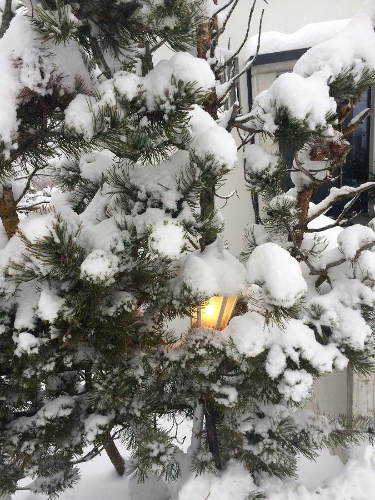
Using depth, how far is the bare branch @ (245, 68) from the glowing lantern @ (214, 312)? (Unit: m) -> ~1.01 metres
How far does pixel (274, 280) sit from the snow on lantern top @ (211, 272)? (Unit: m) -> ~0.26 metres
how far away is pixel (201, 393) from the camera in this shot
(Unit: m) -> ~1.51 metres
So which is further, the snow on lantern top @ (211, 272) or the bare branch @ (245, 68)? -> The bare branch
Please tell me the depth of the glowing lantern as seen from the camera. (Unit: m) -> ~1.43 metres
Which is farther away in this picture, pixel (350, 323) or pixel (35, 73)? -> Pixel (350, 323)
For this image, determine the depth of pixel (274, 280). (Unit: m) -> ~1.08 metres
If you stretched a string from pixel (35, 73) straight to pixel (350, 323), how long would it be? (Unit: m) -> ~1.28 metres
